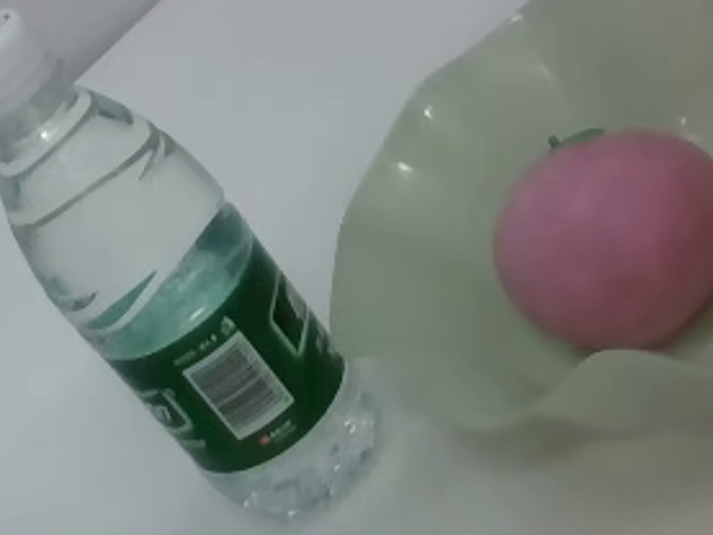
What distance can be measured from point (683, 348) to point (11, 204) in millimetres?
195

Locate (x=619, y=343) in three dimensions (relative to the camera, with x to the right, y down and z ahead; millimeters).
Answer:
(74, 22, 446)

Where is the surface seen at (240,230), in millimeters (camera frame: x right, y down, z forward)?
(-34, -11, 457)

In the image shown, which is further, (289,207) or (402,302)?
(289,207)

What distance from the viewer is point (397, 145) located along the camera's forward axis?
0.513m

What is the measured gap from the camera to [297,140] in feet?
2.237

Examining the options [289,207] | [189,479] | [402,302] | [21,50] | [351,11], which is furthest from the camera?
[351,11]

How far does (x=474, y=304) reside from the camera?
48.0 cm

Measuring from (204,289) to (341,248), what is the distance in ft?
0.192

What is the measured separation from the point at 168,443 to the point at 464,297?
13.8 cm

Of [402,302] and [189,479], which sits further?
[189,479]

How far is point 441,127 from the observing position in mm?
516

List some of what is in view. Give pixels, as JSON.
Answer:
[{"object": "clear bottle", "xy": [163, 309]}]

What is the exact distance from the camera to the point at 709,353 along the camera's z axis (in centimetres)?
44.6

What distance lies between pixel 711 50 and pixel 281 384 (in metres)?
0.180

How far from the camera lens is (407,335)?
0.453m

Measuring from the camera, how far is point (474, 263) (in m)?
0.493

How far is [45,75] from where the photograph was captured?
422 mm
